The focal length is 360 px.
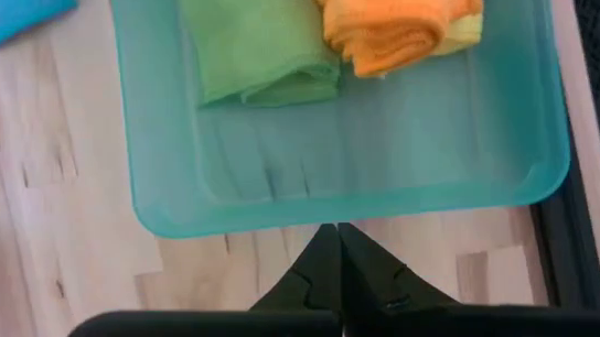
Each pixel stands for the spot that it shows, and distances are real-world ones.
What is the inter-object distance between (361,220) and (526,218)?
97mm

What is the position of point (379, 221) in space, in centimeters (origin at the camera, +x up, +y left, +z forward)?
(-3.2, -4.8, 21.6)

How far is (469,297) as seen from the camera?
213 millimetres

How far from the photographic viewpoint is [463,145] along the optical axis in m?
0.211

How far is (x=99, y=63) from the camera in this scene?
230 millimetres

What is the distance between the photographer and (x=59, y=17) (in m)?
0.231

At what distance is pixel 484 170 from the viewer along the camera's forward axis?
0.689 ft

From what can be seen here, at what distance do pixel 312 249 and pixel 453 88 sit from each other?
16.8cm

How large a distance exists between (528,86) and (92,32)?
26.7 centimetres

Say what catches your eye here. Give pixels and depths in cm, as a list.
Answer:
- yellow towel [465, 26]: 18.0 cm
- basket [341, 185]: 21.8 cm

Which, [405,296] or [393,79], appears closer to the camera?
[405,296]

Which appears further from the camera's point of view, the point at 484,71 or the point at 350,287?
the point at 484,71

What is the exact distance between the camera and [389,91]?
21.5 cm

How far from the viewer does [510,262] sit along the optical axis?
0.211 metres

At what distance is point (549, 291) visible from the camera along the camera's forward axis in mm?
208

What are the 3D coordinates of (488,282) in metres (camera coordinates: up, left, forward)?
(-0.068, -0.112, 0.212)

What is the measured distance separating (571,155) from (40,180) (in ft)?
1.077
